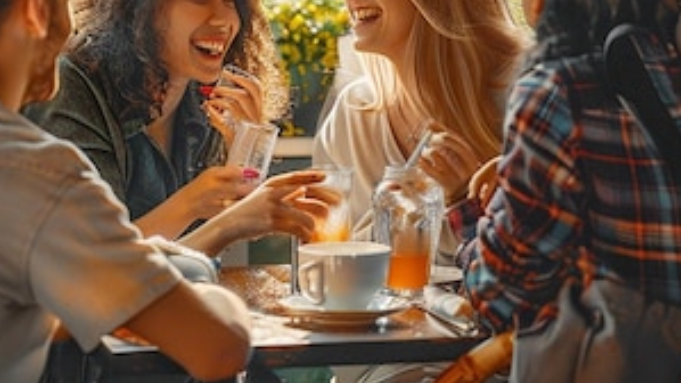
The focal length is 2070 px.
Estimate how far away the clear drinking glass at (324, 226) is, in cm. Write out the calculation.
Edges: (331, 170), (295, 294)
True size ≈ 21.1 cm
Apparent size = √((331 − 295)² + (294 − 170)²) = 129 px
Depth = focal length × true size ÷ apparent size = 2070 × 21.1 ÷ 129 = 338.6 cm
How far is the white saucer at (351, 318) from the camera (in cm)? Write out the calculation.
Edges: (271, 308), (414, 308)
True size ≈ 21.6 cm
Apparent size = 414 − 271 = 143 px
Depth = focal length × true size ÷ apparent size = 2070 × 21.6 ÷ 143 = 312.7 cm
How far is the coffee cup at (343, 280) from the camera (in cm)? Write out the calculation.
Edges: (298, 274), (387, 274)
True size ≈ 13.6 cm
Apparent size = 387 − 298 = 89 px
Depth = focal length × true size ÷ apparent size = 2070 × 13.6 ÷ 89 = 316.3 cm
